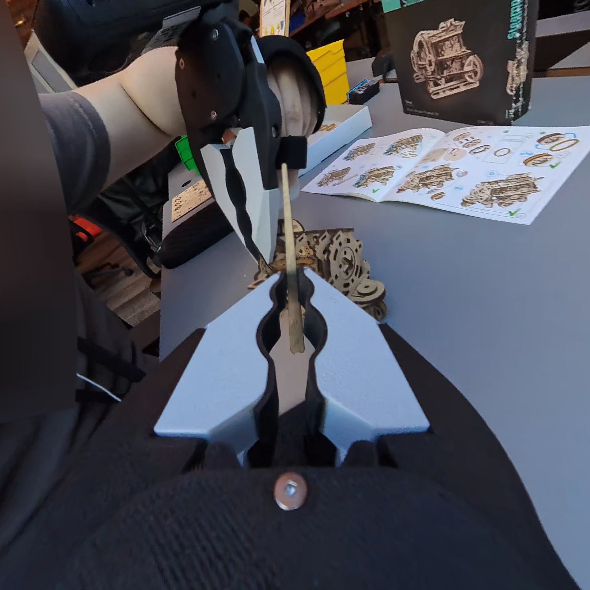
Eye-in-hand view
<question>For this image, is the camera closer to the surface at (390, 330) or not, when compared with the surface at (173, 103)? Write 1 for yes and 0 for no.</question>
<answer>1</answer>
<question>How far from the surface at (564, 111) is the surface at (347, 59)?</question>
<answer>399.7 centimeters.</answer>
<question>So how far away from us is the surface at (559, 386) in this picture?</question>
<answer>15.1 centimeters.</answer>
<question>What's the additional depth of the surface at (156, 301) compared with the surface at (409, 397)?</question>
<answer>192.4 centimeters.</answer>
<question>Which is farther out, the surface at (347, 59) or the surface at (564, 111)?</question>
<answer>The surface at (347, 59).</answer>
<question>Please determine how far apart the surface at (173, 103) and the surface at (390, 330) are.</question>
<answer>39.9 centimeters.</answer>
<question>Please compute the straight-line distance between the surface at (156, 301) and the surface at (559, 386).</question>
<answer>216.3 centimeters.</answer>
